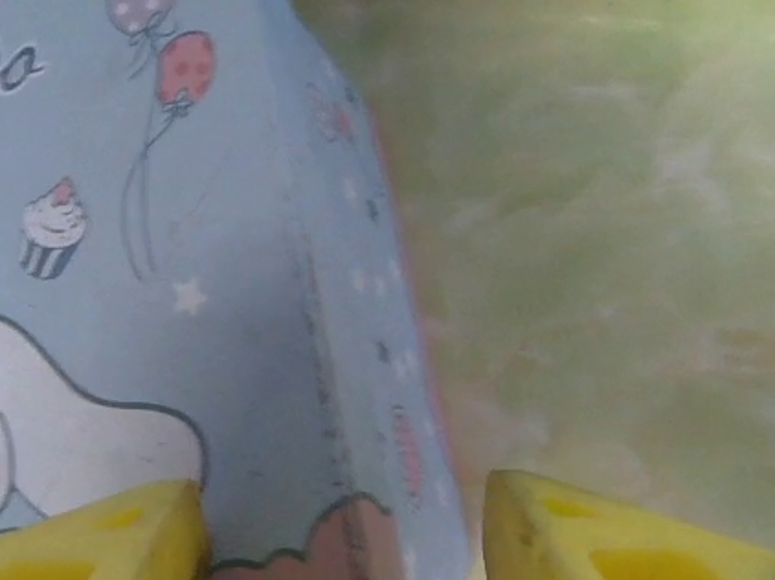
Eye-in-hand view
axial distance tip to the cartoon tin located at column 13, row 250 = 4.2 centimetres.
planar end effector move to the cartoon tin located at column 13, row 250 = 5.6 centimetres to the left and 1.7 centimetres up.
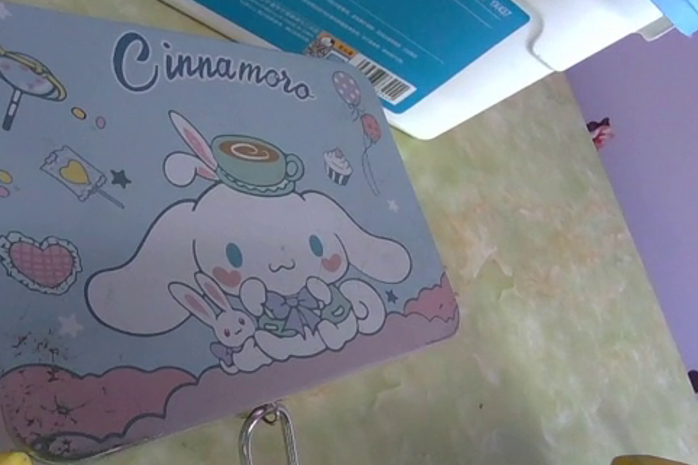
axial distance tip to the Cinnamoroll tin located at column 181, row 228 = 8.5 centimetres.
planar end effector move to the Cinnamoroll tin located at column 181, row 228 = 4.1 centimetres to the left and 0.1 centimetres up.
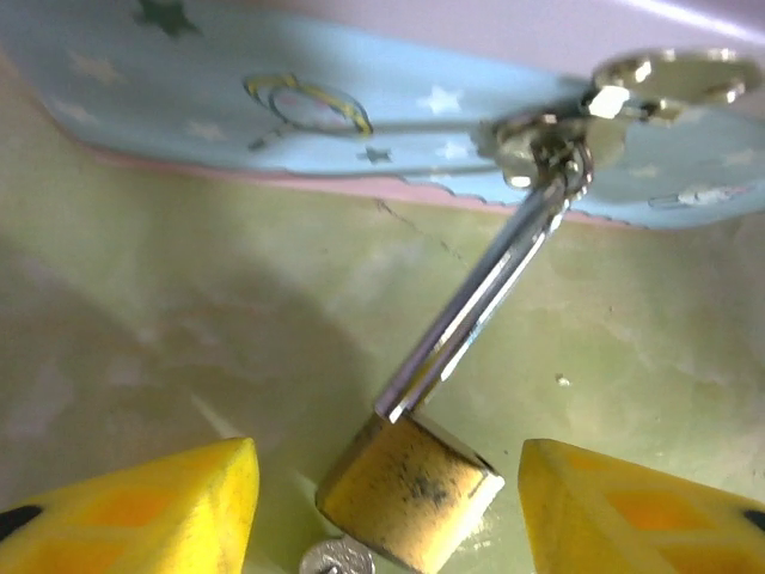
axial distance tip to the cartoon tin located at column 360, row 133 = 1.2 centimetres.
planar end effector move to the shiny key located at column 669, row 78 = 3.4 centimetres to the right and 6.7 centimetres up.
